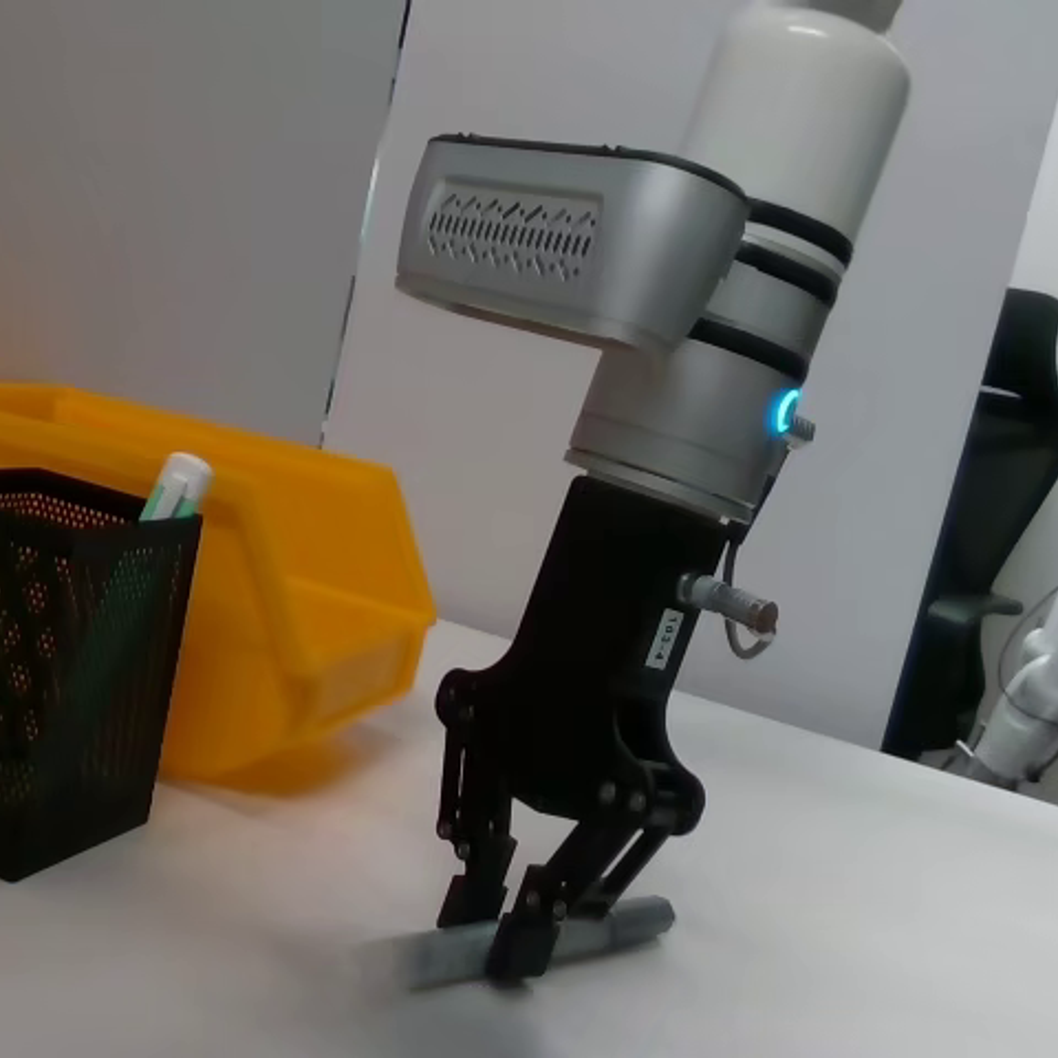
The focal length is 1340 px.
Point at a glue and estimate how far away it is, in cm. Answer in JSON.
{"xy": [179, 481], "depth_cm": 43.6}
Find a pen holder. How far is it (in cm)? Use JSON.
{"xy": [18, 660], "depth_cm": 39.7}
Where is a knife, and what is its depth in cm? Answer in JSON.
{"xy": [624, 926], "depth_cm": 44.3}
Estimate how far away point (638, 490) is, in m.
0.35
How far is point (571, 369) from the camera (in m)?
0.89
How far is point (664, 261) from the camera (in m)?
0.30
